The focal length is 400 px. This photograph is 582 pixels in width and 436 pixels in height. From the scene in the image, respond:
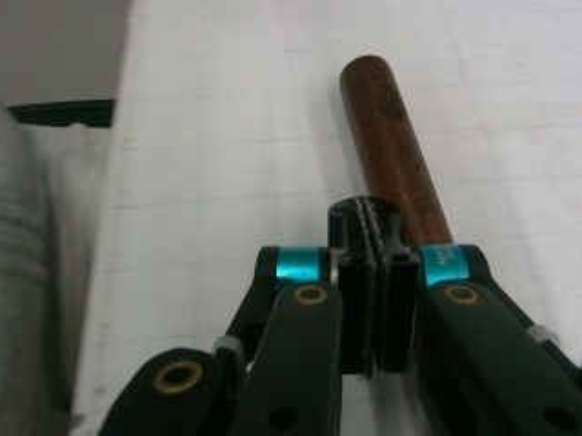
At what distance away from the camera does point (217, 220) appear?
117mm

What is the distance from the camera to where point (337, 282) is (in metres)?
0.075

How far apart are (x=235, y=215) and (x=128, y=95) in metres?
0.060

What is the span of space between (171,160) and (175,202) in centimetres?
1.5

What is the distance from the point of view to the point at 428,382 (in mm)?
69

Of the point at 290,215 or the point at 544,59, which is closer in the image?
the point at 290,215

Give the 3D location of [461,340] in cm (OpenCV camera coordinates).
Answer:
(2.4, 1.8, 5.5)

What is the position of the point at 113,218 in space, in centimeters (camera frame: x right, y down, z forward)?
(-5.1, 0.0, 11.8)

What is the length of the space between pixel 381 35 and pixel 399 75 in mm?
22

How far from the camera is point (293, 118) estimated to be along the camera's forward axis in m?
0.133

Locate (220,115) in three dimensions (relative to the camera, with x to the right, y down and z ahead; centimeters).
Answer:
(-2.3, -3.4, 13.4)

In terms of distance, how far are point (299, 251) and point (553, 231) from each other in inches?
3.30

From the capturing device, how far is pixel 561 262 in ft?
0.358

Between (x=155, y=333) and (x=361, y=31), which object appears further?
(x=361, y=31)

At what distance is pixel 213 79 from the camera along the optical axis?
0.463ft

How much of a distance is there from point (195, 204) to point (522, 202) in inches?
3.95

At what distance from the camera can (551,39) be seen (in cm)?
15.0

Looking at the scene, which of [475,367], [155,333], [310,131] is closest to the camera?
[475,367]

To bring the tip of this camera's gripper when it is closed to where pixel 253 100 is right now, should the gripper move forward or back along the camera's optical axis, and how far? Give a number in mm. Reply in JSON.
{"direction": "forward", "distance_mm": 25}

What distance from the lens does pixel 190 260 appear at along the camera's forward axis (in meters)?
0.112

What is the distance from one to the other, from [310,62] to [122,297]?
100 millimetres

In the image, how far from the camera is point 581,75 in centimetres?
14.1

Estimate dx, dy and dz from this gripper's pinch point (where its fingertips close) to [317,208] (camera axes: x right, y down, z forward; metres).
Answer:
(-0.009, -0.009, 0.007)

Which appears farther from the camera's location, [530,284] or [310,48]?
[310,48]

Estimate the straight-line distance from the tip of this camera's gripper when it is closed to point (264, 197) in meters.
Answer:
0.029

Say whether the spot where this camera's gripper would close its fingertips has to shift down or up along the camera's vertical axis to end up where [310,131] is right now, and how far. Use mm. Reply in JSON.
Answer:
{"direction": "up", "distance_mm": 35}

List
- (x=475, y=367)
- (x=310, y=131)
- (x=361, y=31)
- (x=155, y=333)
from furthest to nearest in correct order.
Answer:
1. (x=361, y=31)
2. (x=310, y=131)
3. (x=155, y=333)
4. (x=475, y=367)
